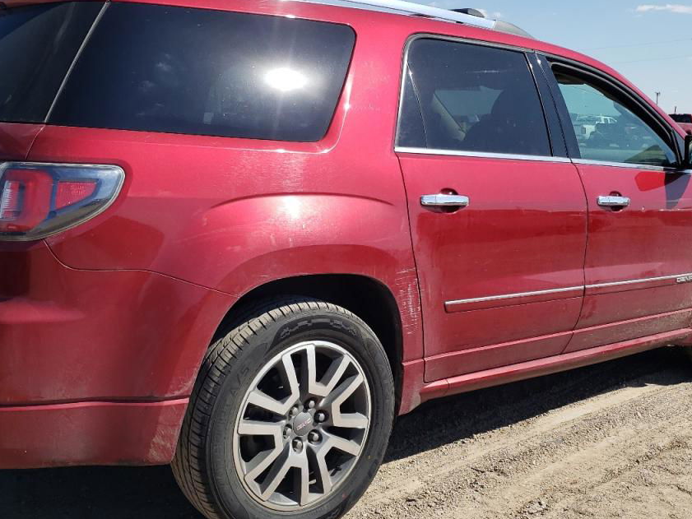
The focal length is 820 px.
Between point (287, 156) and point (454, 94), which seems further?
point (454, 94)

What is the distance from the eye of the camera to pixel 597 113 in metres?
4.24

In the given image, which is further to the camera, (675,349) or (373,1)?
(675,349)

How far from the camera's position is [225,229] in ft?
8.49

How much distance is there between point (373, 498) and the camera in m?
3.29

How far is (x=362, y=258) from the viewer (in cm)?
295

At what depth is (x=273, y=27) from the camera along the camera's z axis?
9.60ft

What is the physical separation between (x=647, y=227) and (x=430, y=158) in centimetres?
154

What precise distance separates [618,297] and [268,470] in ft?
7.05

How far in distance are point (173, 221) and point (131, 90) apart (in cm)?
45

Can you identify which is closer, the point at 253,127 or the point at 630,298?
the point at 253,127

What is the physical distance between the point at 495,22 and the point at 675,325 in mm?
1978

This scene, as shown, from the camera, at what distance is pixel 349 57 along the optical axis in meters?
3.12

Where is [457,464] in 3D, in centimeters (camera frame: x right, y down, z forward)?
(49, 91, 363)

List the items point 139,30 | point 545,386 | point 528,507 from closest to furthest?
point 139,30 < point 528,507 < point 545,386

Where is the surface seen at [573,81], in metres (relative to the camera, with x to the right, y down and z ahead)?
(1.14, -0.89, 4.16)

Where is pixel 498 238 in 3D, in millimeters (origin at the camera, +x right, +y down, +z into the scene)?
(636, -86, 3443)

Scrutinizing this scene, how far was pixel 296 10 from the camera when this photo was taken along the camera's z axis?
3010mm

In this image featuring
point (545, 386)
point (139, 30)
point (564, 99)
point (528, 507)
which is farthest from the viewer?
point (545, 386)

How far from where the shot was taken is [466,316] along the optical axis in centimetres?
339

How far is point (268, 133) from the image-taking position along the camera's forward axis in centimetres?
279

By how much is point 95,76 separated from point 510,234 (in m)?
1.82

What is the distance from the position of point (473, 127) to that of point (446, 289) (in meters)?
0.75
